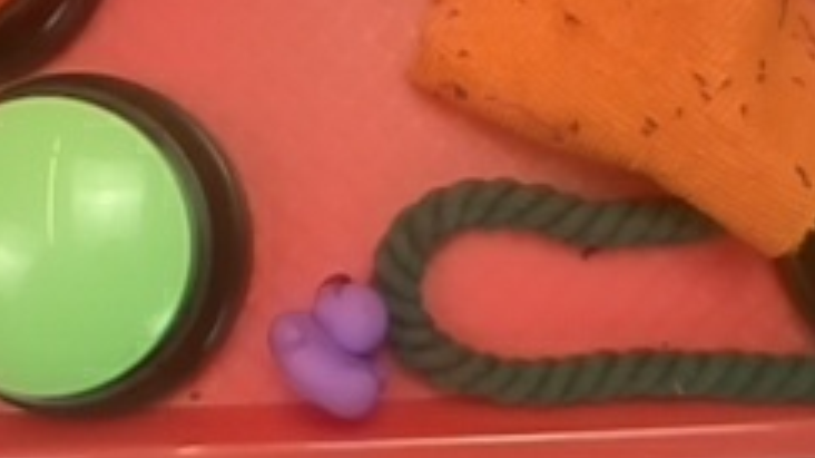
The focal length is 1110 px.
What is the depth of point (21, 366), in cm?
25.1
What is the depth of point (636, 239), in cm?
28.1
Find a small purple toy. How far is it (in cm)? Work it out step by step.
Pixel: (329, 356)
Endpoints: (297, 391), (382, 306)
Span in pixels = √((382 − 297)² + (391 − 306)²) = 120 px
Actual span ≈ 2.8 cm
Distance = focal length × actual span / span in pixels = 1110 × 2.8 / 120 = 25.9 cm
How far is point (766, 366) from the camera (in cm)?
27.8
